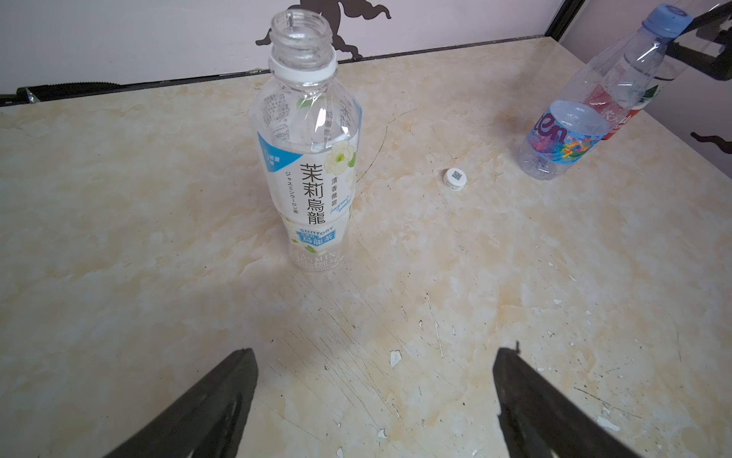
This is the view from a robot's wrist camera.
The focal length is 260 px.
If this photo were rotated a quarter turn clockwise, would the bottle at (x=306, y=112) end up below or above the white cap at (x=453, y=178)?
above
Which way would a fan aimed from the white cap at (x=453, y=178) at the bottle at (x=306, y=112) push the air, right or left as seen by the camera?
left
